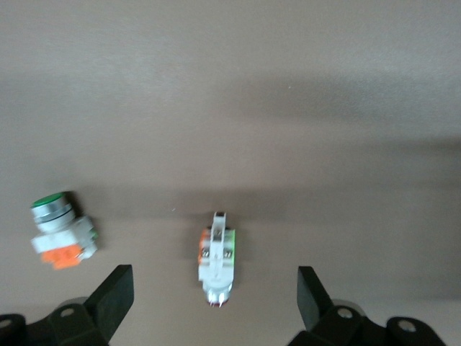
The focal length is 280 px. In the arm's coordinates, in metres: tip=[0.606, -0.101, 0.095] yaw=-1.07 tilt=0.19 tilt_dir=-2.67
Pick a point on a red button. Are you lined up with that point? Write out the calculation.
Red button: at (216, 259)
Spot straight below the gripper: (221, 220)
Gap right in the picture ≈ -0.005 m
Gap up in the picture ≈ -0.027 m
Picture right, in the arm's axes = (cos(yaw), sin(yaw)) = (cos(-1.07), sin(-1.07)) = (0.480, -0.877)
Picture up, in the arm's axes = (-sin(yaw), cos(yaw)) = (0.877, 0.480)
Move = gap right × picture right + gap up × picture up = -0.005 × (0.480, -0.877) + (-0.027) × (0.877, 0.480) = (-0.026, -0.009) m
Goal = tip + move = (0.606, -0.101) + (-0.026, -0.009) = (0.580, -0.110) m
Distance to move = √((-0.026)² + (-0.009)²) = 0.028 m
Lined up (within 0.02 m)? 0.028 ≥ 0.02, so no
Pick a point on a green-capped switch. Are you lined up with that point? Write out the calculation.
Green-capped switch: at (61, 233)
Spot straight below the gripper: (221, 220)
Gap right in the picture ≈ -0.138 m
Gap up in the picture ≈ -0.006 m
Picture right, in the arm's axes = (cos(yaw), sin(yaw)) = (cos(-1.07), sin(-1.07)) = (0.480, -0.877)
Picture up, in the arm's axes = (-sin(yaw), cos(yaw)) = (0.877, 0.480)
Move = gap right × picture right + gap up × picture up = -0.138 × (0.480, -0.877) + (-0.006) × (0.877, 0.480) = (-0.072, 0.118) m
Goal = tip + move = (0.606, -0.101) + (-0.072, 0.118) = (0.534, 0.017) m
Distance to move = √((-0.072)² + 0.118²) = 0.138 m
Lined up (within 0.02 m)? 0.138 ≥ 0.02, so no
